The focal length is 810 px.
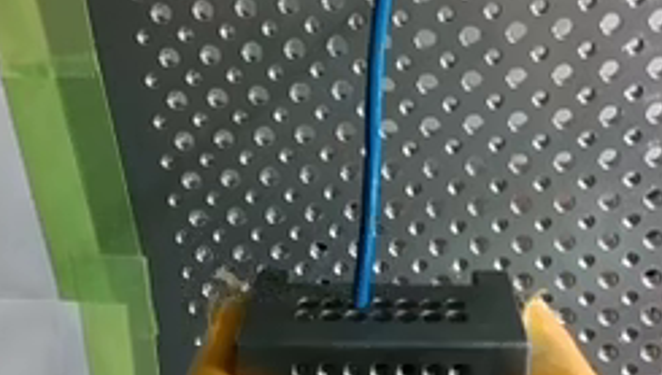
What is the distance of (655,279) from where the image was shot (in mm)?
384

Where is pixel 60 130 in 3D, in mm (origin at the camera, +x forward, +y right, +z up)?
(407, -132, 28)

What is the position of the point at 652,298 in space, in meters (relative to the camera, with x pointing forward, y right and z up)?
(0.384, 0.155, -0.053)

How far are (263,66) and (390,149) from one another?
0.07m

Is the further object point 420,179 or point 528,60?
point 420,179

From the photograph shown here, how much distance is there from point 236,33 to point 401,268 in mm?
137

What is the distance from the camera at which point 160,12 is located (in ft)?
1.25

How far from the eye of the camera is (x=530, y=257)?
1.272ft

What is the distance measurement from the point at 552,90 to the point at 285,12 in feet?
0.41

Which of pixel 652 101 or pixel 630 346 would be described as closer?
pixel 652 101

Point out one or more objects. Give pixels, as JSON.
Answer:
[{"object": "dark grey connector", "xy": [382, 343]}]

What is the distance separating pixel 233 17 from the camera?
0.38 m

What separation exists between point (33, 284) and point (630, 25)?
324mm

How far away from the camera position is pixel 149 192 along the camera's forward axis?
0.41 metres

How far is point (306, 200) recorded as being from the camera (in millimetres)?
397

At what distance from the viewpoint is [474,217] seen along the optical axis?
0.39 metres

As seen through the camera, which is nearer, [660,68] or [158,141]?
[660,68]

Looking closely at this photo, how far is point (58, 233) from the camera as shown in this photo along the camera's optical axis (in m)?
0.43
